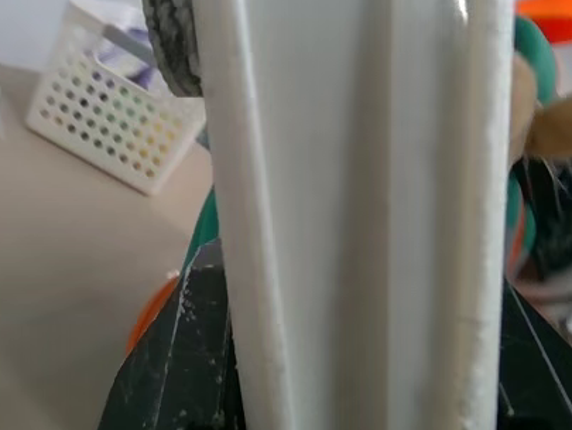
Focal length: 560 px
What's the depth to point (x=92, y=167) in mm?
Roughly 621 millimeters
If you measured straight from point (x=188, y=300) to point (x=336, y=207) with a ruler, what would you get in mm?
Roughly 22 millimeters
Tell me whether point (x=127, y=70) is closer to the camera than point (x=321, y=53).
Nope
depth of point (x=113, y=34) relative to point (x=336, y=207), how much more
Measure in mm.
Roughly 477 millimeters
Please report the distance between the lens and point (x=189, y=72). Measure in mm.
Roughly 67 millimeters
What's the z-distance of point (x=188, y=300) from the camera in mm?
Roughly 68 millimeters
Estimate the real-world distance between point (x=321, y=53) and point (x=127, y=70). Measure in mm.
Roughly 539 millimeters
